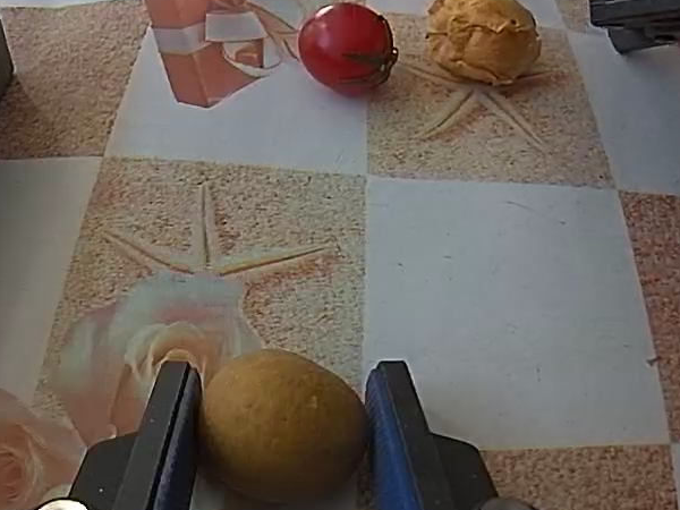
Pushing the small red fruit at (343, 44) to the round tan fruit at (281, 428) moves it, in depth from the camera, closer
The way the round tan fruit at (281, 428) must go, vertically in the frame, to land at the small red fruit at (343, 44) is up.
